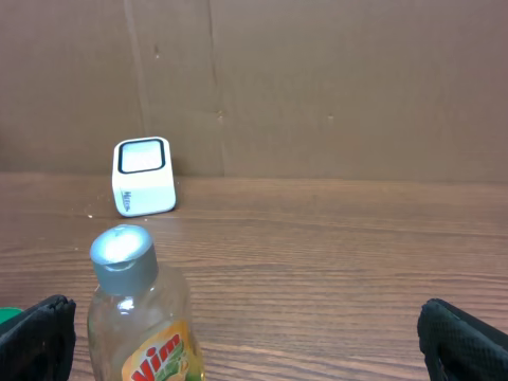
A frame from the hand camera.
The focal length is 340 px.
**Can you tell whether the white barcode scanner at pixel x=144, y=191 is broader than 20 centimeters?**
Nope

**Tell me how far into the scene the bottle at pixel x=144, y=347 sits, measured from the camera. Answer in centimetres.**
It's about 17.8 centimeters away.

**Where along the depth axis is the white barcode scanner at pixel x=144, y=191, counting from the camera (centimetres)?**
The depth is 51.1 centimeters.

